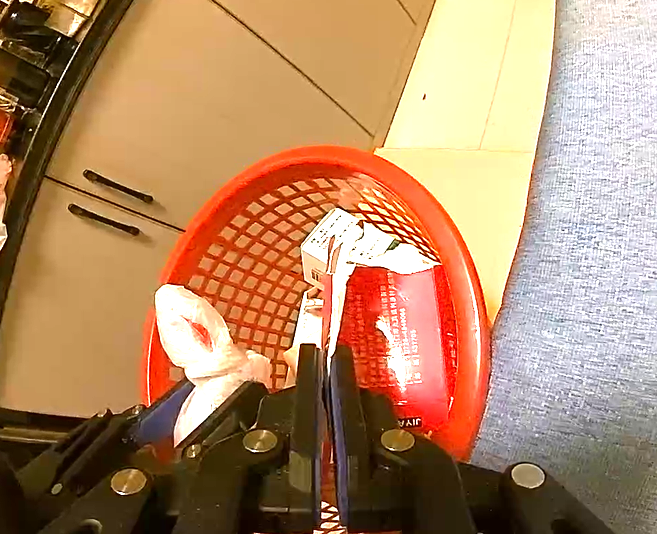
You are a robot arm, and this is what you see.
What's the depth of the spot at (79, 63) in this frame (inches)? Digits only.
18.8

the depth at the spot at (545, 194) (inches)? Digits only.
5.3

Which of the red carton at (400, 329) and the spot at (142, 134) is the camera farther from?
spot at (142, 134)

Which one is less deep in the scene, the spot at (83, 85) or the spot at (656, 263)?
spot at (656, 263)

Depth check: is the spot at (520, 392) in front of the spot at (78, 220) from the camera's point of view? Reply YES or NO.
YES

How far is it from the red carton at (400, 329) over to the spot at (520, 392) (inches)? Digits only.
1.9

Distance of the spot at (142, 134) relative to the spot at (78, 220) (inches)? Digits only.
6.7

